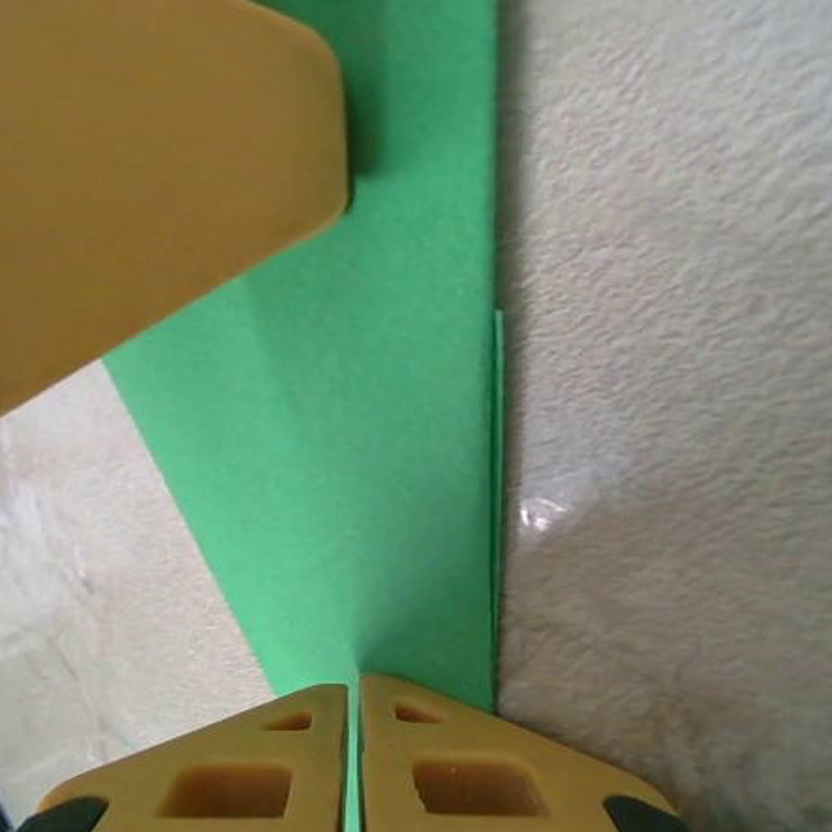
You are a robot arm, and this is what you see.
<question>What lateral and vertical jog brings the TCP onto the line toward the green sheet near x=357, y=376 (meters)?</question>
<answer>left: 0.000 m; up: 0.044 m</answer>
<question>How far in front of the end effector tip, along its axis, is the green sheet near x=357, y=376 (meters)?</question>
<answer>approx. 0.005 m</answer>
